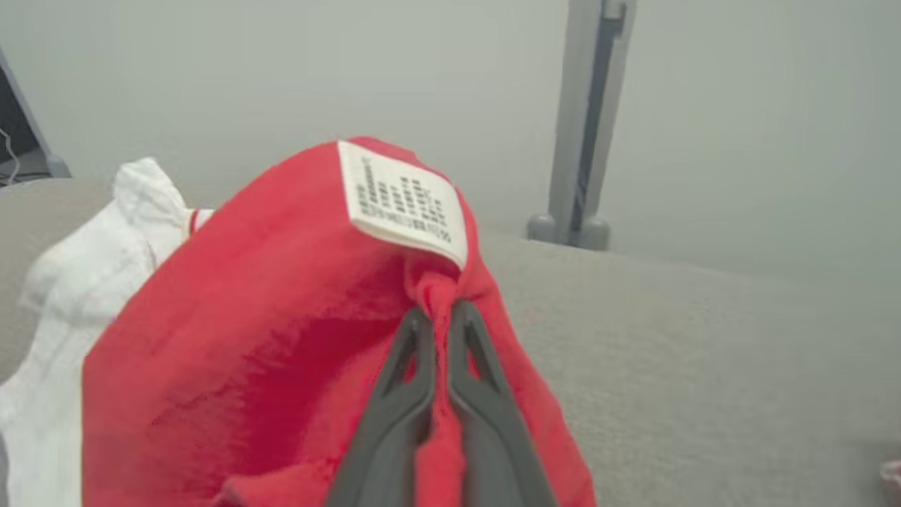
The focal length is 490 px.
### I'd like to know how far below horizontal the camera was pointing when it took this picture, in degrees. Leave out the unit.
30

